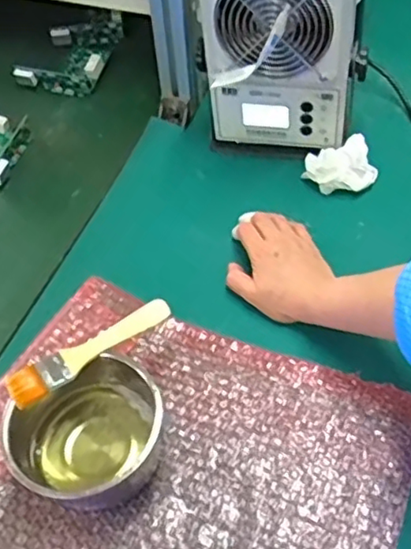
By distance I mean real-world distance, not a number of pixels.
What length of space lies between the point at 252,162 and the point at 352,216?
137 mm

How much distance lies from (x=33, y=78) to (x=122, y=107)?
12.9 centimetres

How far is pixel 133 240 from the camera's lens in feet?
2.71

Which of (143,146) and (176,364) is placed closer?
(176,364)

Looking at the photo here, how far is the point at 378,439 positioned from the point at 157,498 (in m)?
0.19

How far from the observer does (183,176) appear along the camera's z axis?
79.8 cm

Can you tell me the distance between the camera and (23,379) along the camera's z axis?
1.703 feet

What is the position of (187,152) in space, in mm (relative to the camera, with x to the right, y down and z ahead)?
(-22, -151, 796)

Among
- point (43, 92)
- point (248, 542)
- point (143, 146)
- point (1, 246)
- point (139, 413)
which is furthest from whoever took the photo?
point (43, 92)

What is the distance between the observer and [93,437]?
21.70 inches

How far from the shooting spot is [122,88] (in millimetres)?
880

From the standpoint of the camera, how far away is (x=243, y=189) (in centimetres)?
78.0

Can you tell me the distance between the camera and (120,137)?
812 millimetres

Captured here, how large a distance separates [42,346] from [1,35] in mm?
562

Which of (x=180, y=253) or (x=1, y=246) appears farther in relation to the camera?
(x=180, y=253)

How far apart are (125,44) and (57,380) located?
589mm

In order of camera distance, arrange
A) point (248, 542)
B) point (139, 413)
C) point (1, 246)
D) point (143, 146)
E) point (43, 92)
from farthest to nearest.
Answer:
point (43, 92)
point (143, 146)
point (1, 246)
point (139, 413)
point (248, 542)

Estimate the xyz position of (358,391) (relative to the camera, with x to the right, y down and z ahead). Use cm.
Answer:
(14.0, 10.6, 56.2)

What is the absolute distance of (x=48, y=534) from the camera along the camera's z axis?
510mm

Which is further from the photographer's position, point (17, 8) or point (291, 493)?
point (17, 8)

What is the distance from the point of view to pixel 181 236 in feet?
2.67

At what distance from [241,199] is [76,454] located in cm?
38.1

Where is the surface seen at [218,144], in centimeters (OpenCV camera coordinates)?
(1.7, -15.9, 78.4)
